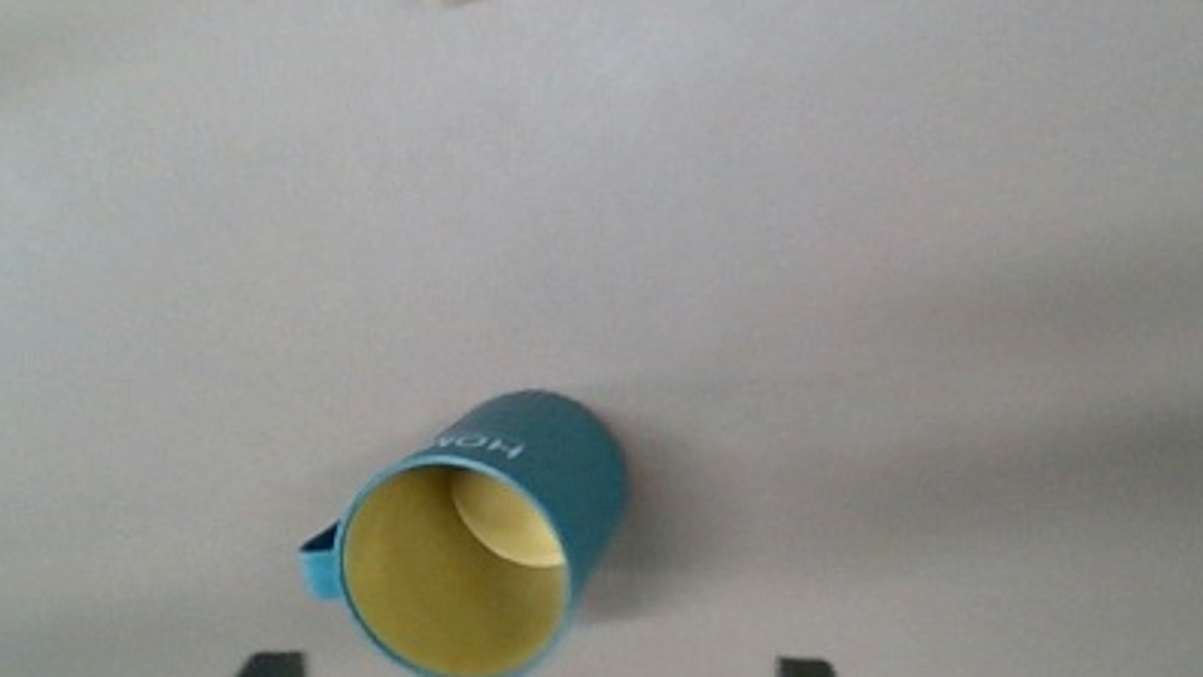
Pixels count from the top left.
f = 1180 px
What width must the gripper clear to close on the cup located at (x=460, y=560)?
0.114 metres
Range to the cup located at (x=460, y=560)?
0.452 metres
